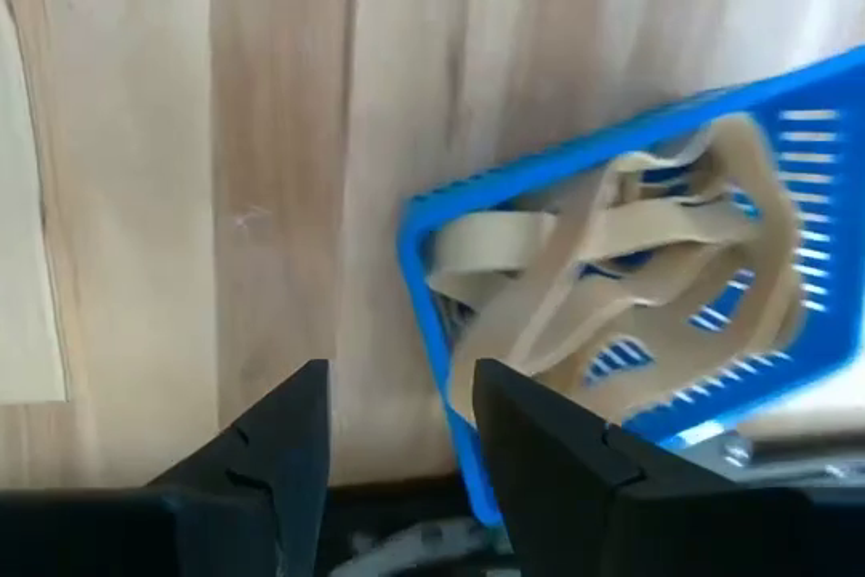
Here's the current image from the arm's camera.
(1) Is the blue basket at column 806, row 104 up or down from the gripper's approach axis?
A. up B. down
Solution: A
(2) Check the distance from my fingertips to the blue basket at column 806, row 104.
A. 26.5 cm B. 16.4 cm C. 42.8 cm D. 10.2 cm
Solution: B
